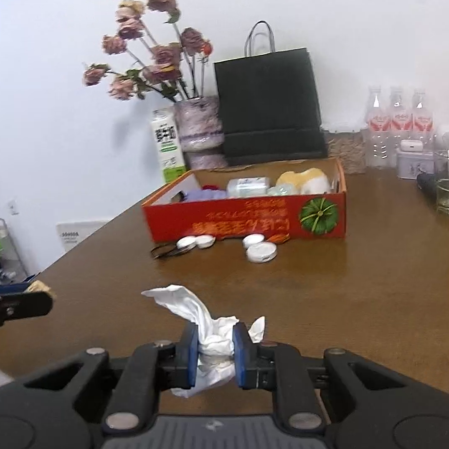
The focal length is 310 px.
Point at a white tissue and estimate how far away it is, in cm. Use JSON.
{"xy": [215, 370], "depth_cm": 13.3}
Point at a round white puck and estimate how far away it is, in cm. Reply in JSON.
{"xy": [264, 251], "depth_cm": 42.6}
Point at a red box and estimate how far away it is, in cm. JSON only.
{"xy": [294, 216], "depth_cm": 44.1}
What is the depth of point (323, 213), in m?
0.42
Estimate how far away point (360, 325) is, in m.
0.28
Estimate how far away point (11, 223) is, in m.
1.60
